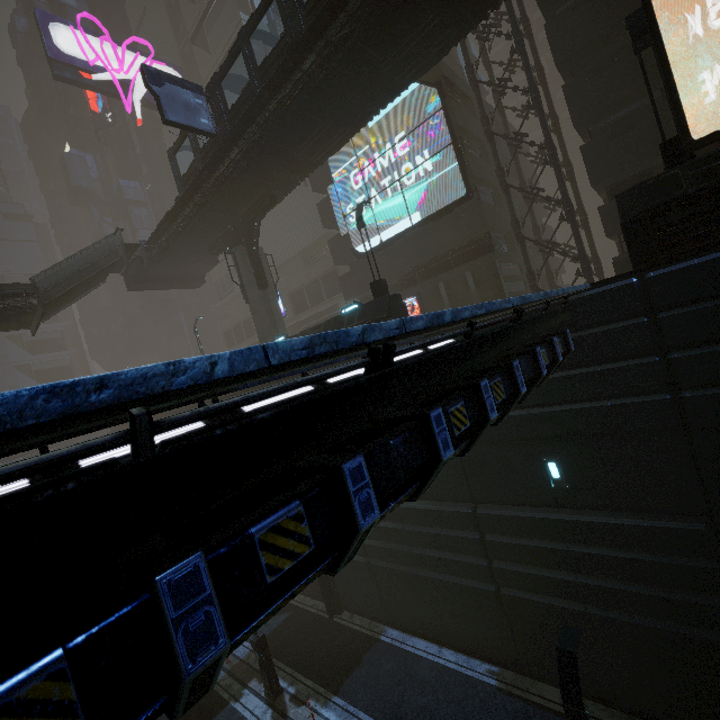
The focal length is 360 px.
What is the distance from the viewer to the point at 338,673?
1458cm

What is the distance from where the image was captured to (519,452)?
11.1 metres

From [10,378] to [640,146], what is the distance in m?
94.1

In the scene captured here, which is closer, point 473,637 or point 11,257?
point 473,637

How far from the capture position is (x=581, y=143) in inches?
2071

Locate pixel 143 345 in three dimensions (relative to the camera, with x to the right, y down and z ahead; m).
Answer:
(-37.26, -2.42, 61.94)

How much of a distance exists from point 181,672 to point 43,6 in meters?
103

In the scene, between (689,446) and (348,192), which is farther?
(348,192)

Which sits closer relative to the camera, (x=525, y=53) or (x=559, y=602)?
(x=559, y=602)

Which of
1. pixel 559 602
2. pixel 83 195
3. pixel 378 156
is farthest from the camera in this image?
pixel 83 195

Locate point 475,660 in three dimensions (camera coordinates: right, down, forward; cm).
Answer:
(428, 1116, 1335)

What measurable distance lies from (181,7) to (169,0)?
125 inches

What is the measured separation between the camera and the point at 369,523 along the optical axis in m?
2.79

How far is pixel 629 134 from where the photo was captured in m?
15.9

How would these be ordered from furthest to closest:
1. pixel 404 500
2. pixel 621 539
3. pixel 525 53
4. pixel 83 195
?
pixel 83 195 > pixel 525 53 > pixel 621 539 > pixel 404 500

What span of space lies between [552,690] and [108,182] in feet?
277

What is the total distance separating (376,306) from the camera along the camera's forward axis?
47.4 feet

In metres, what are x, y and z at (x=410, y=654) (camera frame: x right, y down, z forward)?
(2.01, 11.83, 14.48)

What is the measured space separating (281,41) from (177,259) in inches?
690

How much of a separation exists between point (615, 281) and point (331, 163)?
23.0 m

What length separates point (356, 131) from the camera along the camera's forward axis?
1848cm

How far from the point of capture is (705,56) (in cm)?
1483

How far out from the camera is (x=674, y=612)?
29.8ft
